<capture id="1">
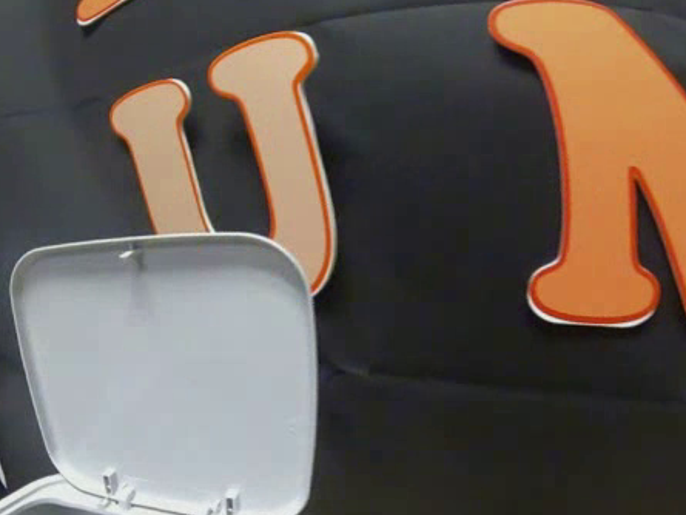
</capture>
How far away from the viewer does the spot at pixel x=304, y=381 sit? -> 26.1 cm.
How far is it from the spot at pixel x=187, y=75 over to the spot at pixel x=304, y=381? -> 44.4 cm.
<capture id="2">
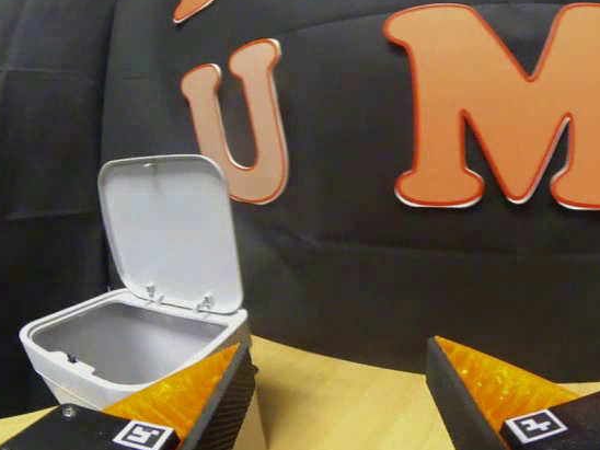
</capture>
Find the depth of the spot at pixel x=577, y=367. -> 39.5 cm.
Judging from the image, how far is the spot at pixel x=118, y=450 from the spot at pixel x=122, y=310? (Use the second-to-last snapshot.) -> 11.7 cm.
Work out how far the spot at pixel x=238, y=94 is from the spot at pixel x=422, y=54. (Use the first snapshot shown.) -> 19.9 cm.
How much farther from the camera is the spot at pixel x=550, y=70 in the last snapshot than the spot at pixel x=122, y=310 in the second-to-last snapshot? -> 5.3 cm.
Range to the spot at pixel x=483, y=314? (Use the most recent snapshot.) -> 46.6 cm.
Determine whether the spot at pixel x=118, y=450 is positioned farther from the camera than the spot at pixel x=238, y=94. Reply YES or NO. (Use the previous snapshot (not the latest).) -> NO.
